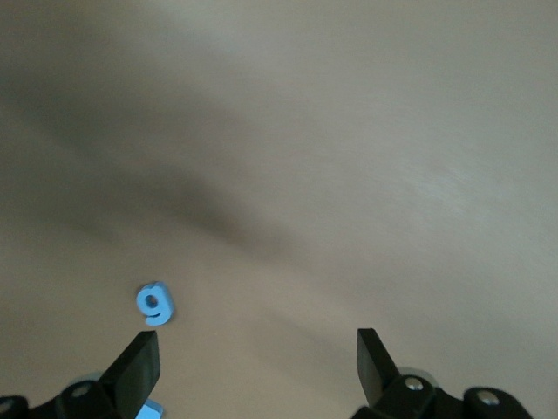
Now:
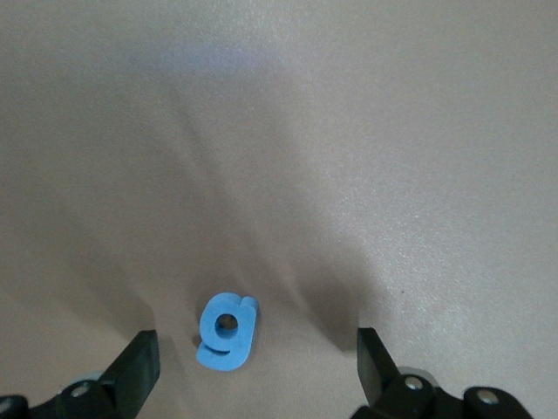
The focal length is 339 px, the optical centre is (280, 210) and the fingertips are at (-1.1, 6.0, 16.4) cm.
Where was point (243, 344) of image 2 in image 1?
[164, 306]
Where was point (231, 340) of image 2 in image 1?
[157, 307]
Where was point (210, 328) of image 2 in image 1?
[144, 305]
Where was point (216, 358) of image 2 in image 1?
[155, 319]
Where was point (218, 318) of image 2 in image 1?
[145, 299]
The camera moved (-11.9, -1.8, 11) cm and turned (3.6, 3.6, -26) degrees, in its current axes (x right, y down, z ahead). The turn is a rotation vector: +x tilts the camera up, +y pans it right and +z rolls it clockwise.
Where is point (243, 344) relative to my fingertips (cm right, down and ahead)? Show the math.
Same point in image 1: (164, 306)
Lens distortion: small
Corrected for the turn = (164, 306) rotated by (-3.6, -3.6, 26) degrees = (102, 263)
Disparity in x = 102 - 243 = -141 px
Pixels from centre = 102 - 280 = -178 px
Depth = (focal length · move right - pixels from centre · move ahead) / disparity = (339 · (-11.9) - (-178) · 11) / (-141) = (-4034.1 - (-1958)) / (-141) = -2076.1 / (-141) = 14.7 cm
Right of the camera = (x - centre x) · depth / focal length = (243 - 280) · 14.7 / 339 = -1.6 cm
Down from the camera = (y - centre y) · depth / focal length = (344 - 210) · 14.7 / 339 = 5.8 cm
Offset = (right, down, depth) - fingertips = (-1.6, 5.8, 14.7) - (-1.1, 6.0, 16.4) = (-0.5, -0.2, -1.7) cm
Is that point where the fingertips would close? yes
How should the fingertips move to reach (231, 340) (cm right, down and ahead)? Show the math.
Same point in image 1: (157, 307)
Lens distortion: small
Corrected for the turn = (157, 307) rotated by (-3.6, -3.6, 26) degrees = (94, 261)
Disparity in x = 94 - 231 = -137 px
Pixels from centre = 94 - 280 = -186 px
Depth = (focal length · move right - pixels from centre · move ahead) / disparity = (339 · (-11.9) - (-186) · 11) / (-137) = (-4034.1 - (-2046)) / (-137) = -1988.1 / (-137) = 14.5 cm
Right of the camera = (x - centre x) · depth / focal length = (231 - 280) · 14.5 / 339 = -2.1 cm
Down from the camera = (y - centre y) · depth / focal length = (340 - 210) · 14.5 / 339 = 5.6 cm
Offset = (right, down, depth) - fingertips = (-2.1, 5.6, 14.5) - (-1.1, 6.0, 16.4) = (-1.0, -0.4, -1.9) cm
Is that point where the fingertips would close? yes
